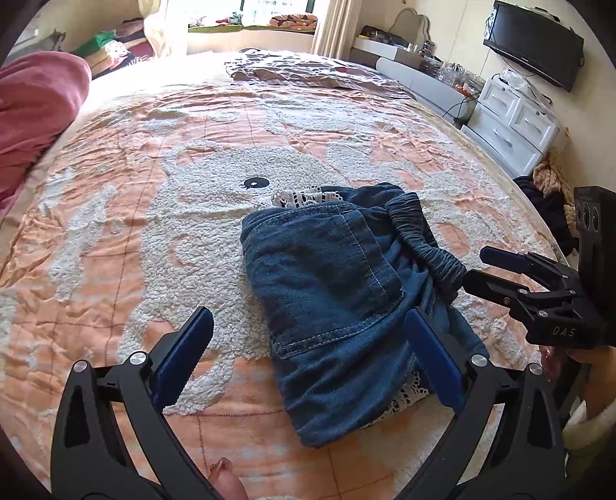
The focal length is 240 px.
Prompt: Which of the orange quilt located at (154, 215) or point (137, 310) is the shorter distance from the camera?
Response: The closer one is point (137, 310).

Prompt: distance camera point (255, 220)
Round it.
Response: That's 7 inches.

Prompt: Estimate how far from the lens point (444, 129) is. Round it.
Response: Looks like 23 inches.

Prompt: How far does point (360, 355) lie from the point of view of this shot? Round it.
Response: That's 5 inches.

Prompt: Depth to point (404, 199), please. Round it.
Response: Its depth is about 8 inches.

